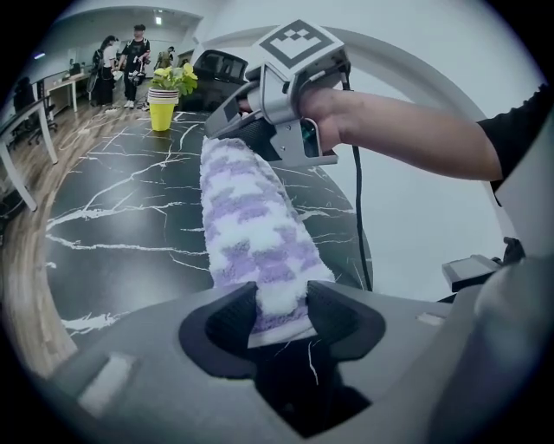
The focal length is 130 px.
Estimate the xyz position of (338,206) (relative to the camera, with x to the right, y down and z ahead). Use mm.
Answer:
(196, -37, 409)

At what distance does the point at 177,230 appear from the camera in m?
0.142

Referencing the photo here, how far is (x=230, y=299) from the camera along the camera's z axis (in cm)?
6.3

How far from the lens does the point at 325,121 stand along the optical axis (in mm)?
119

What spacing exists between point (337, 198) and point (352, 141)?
341 millimetres

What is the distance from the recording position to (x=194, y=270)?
12.7 cm

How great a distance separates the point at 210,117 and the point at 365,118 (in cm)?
18.4

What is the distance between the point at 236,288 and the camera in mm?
77

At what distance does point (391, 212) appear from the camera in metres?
0.576

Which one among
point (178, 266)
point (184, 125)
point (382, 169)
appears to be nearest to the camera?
point (178, 266)

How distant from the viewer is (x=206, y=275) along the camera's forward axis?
130mm

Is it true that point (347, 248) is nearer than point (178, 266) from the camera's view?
No

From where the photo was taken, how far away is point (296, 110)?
0.102m

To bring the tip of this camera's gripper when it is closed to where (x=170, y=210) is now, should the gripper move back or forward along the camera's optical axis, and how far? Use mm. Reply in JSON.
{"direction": "forward", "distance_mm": 40}

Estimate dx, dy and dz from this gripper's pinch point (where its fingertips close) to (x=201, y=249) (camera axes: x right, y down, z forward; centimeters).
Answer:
(-10.3, -1.5, 3.4)

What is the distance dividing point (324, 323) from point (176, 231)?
181mm

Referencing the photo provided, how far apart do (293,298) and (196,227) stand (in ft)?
0.483

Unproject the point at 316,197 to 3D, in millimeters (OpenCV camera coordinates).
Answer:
(107, -60, 369)

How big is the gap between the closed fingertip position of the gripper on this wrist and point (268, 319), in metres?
0.038

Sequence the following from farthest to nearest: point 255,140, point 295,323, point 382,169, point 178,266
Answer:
1. point 382,169
2. point 255,140
3. point 178,266
4. point 295,323

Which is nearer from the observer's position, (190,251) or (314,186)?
(190,251)

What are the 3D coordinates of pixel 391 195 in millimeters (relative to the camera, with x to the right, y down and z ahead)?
(601, -121, 570)

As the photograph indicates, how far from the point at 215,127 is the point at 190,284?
7.51 inches

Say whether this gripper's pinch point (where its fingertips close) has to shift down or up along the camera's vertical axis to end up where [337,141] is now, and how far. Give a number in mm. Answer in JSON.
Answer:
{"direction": "up", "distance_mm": 143}

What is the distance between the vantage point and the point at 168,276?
0.108 metres

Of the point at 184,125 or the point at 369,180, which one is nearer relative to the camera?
the point at 184,125

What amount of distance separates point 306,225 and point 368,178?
615 mm
